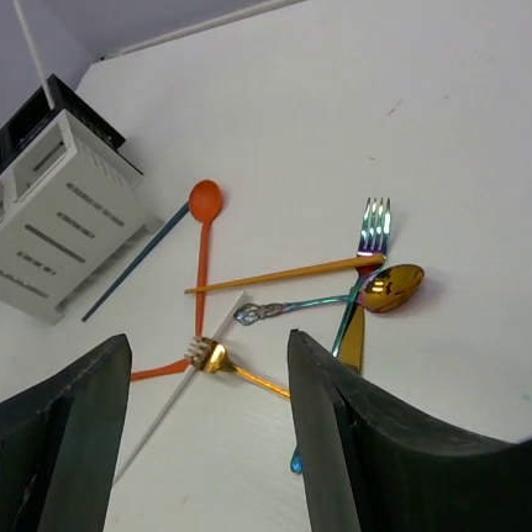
Keeping the gripper fixed, to line up with it the iridescent metal fork at pixel (373,221) would have to be pushed in this view to the left.
For the iridescent metal fork at pixel (373,221) to end up where the orange slim stick at pixel (278,275) is, the camera-frame move is 7.1 centimeters left, 4.2 centimeters down and 2.9 centimeters forward.
The sideways direction that takes the gripper toward the gold metal spoon at pixel (390,285) is right.
